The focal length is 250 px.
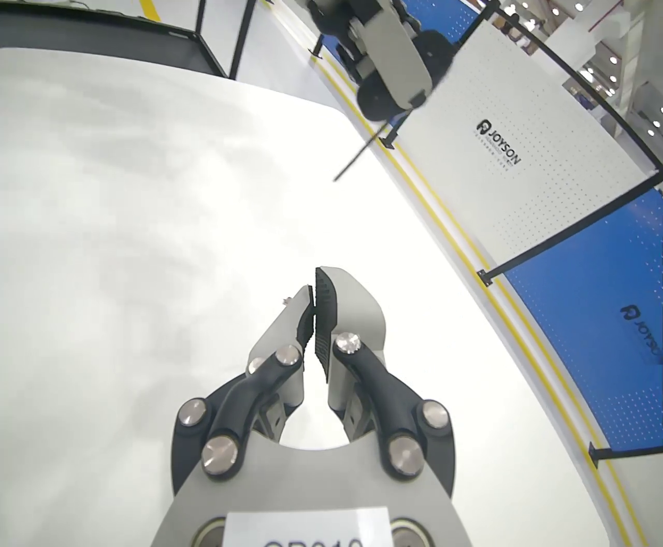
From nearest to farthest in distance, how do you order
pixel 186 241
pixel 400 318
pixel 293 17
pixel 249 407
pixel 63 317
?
pixel 249 407 < pixel 63 317 < pixel 186 241 < pixel 400 318 < pixel 293 17

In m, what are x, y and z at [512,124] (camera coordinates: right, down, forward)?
(0.894, -0.704, 1.079)

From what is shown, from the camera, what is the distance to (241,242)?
266mm

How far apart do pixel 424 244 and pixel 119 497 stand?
0.470 m

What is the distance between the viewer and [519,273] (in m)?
1.764

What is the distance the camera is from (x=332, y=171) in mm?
420

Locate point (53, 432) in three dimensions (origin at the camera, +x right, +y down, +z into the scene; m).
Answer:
(-0.153, 0.090, 0.137)

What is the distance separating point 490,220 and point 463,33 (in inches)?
36.44

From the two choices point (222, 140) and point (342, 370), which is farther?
point (222, 140)

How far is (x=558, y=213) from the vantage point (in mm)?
1084

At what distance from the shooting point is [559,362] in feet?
5.367

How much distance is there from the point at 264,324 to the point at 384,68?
209mm

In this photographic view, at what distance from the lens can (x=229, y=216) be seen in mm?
278

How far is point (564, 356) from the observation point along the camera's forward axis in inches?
63.68

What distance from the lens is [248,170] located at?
32.8 cm

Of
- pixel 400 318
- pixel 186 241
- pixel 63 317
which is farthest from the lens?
pixel 400 318

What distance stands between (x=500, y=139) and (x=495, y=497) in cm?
141.6

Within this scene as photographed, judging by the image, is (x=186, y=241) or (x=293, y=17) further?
(x=293, y=17)

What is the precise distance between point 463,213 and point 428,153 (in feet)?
1.280

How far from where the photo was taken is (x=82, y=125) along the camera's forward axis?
9.88 inches

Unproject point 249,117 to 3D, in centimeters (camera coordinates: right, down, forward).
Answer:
(-11.0, -24.8, 38.7)

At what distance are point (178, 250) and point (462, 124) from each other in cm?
150.0

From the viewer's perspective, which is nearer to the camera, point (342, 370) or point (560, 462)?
point (342, 370)
